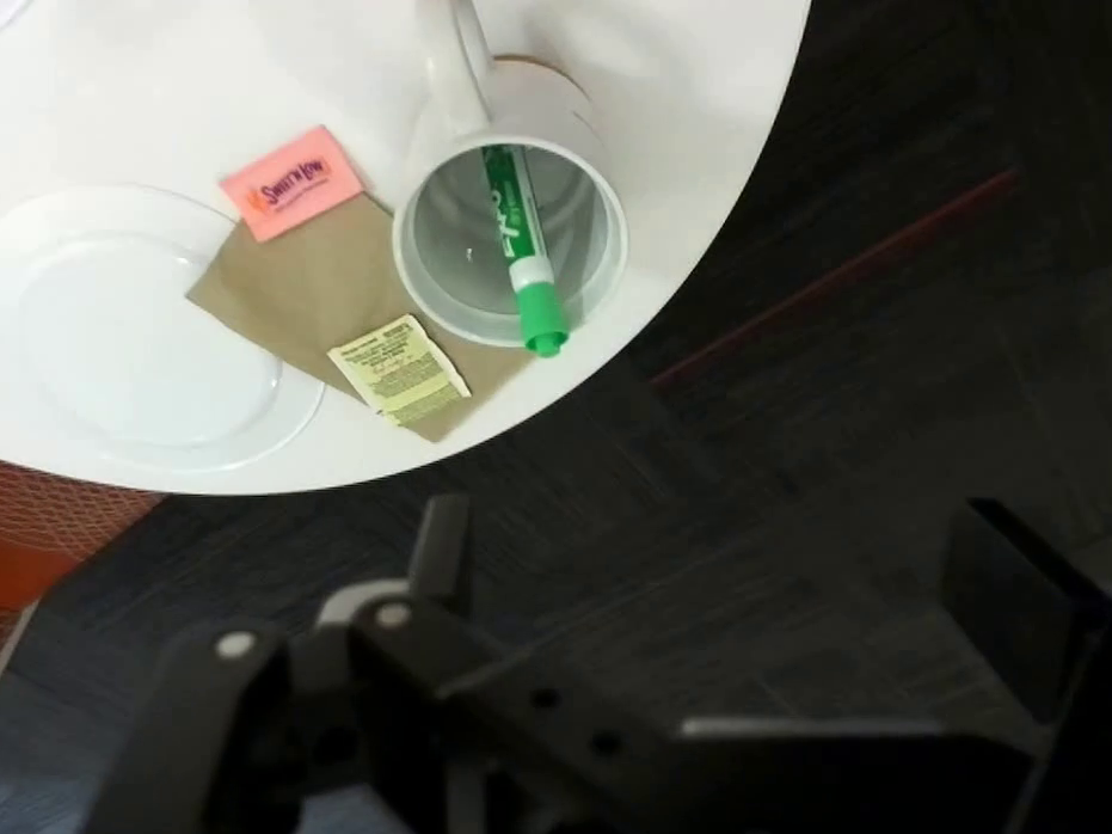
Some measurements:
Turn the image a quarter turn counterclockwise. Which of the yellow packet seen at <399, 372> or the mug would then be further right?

the yellow packet

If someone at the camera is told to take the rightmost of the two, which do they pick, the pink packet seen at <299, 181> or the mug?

the mug

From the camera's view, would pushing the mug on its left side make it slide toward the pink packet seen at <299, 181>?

no

